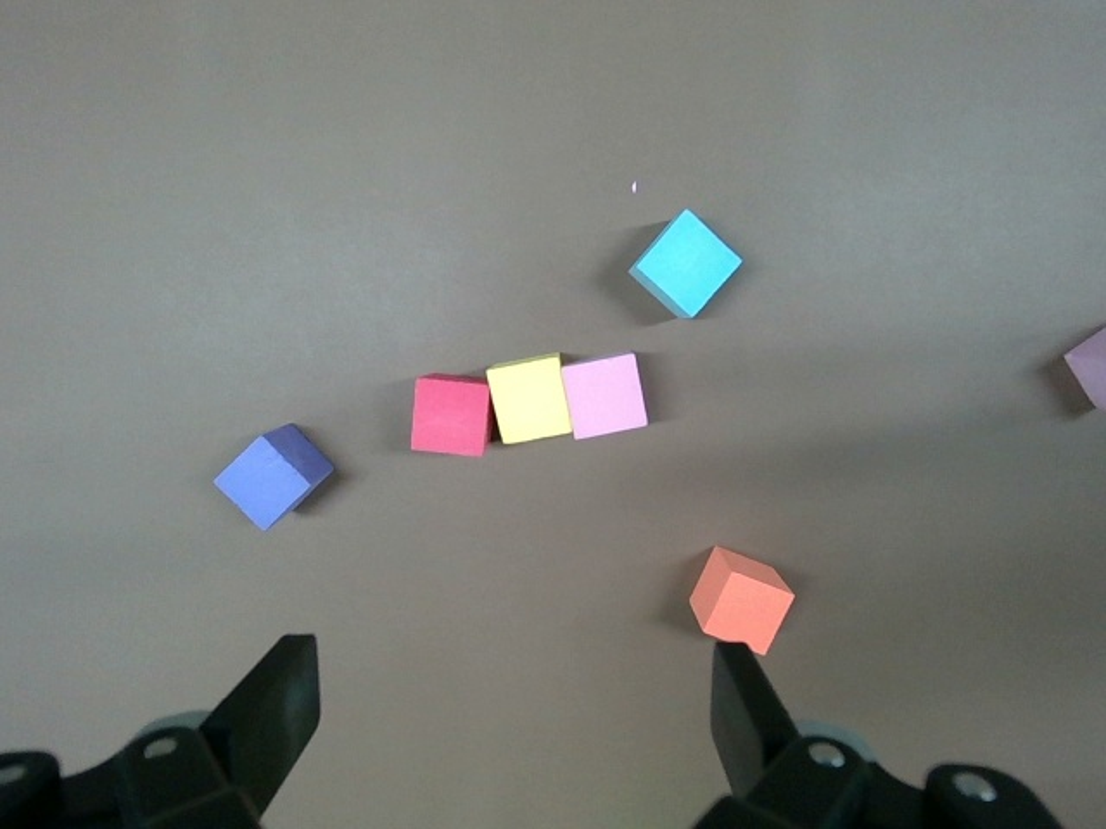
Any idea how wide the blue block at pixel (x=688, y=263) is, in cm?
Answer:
around 6.3cm
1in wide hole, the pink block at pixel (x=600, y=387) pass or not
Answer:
no
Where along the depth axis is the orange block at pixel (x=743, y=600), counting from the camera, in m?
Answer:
around 0.566m
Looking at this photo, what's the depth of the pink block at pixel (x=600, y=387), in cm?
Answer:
around 53.8cm
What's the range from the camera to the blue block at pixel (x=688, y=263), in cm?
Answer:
around 52.6cm
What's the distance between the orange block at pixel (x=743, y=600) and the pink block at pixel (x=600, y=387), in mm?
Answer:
around 219mm
